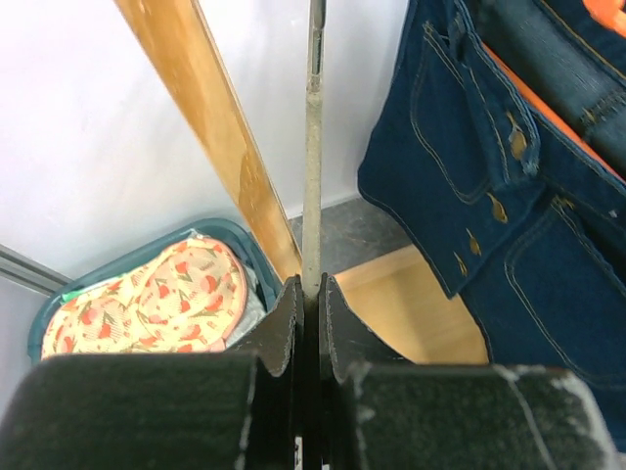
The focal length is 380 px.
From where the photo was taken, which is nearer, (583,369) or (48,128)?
(583,369)

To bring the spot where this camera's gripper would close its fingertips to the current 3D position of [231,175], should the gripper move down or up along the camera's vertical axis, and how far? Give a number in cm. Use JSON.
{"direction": "up", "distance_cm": 4.1}

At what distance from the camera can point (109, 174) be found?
513 mm

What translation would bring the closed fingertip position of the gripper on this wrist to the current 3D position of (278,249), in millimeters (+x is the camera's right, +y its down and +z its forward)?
(-19, -12, 46)

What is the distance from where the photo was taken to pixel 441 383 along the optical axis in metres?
0.033

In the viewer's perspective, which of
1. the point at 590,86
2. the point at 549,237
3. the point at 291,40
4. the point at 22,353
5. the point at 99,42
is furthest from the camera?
the point at 22,353

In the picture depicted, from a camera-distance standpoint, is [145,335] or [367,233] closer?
[145,335]

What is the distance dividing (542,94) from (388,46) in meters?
0.282

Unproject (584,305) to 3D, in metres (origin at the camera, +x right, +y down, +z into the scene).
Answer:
(0.190, 0.049, 0.272)

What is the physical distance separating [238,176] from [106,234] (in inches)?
22.03

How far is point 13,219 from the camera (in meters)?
0.530

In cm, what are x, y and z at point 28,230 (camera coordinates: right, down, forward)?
(-42.6, -0.8, 55.8)

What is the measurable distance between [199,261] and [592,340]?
0.480 m

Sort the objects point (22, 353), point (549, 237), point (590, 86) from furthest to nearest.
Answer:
point (22, 353) → point (549, 237) → point (590, 86)

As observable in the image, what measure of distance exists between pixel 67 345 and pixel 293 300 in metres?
0.562

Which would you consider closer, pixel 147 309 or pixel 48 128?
pixel 48 128

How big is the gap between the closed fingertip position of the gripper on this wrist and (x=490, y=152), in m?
0.183

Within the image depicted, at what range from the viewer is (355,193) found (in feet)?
2.302

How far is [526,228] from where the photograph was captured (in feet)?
1.036

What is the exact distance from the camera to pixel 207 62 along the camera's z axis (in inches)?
4.23

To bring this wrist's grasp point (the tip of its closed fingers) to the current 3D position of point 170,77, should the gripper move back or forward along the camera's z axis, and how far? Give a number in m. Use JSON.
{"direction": "back", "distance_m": 0.043}

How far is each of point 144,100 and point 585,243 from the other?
1.476 ft

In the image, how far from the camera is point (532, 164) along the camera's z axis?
0.216 meters

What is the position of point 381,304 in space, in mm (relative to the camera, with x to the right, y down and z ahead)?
(99, 106, 600)

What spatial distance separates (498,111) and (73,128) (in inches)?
17.60

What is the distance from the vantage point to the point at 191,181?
0.569m

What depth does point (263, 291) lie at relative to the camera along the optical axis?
0.563m
